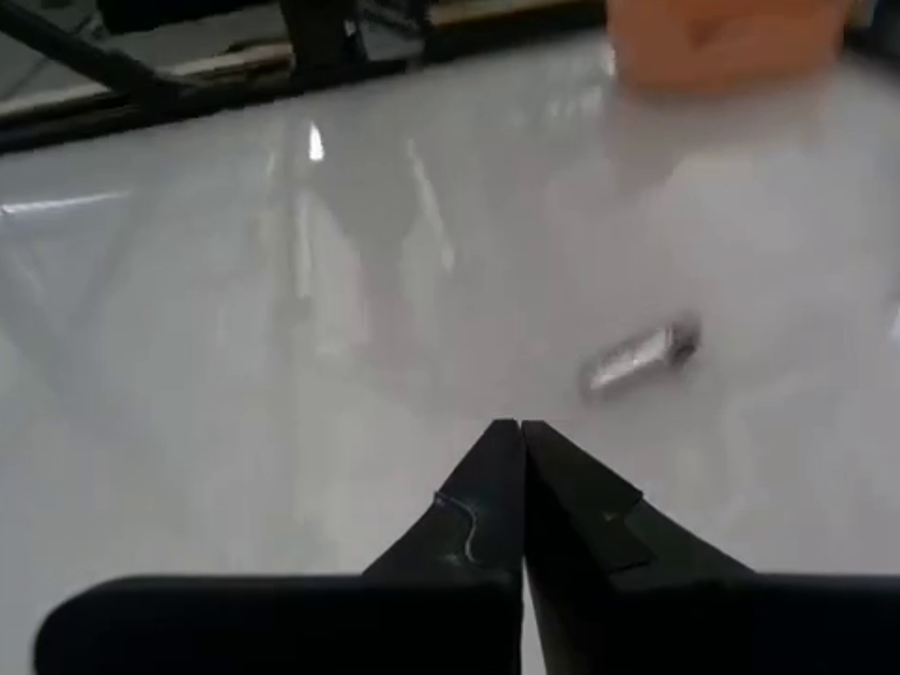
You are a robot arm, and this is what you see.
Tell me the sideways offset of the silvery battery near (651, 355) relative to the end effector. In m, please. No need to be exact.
0.06 meters right.
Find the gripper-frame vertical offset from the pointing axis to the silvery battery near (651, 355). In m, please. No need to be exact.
0.03 meters down.
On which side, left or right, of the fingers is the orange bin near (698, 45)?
Right.
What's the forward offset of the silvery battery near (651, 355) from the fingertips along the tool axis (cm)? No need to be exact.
12 centimeters.
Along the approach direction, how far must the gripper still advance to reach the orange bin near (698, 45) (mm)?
330 millimeters.
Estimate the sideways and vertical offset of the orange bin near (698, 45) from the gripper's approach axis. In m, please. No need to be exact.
0.14 meters right / 0.10 meters up.
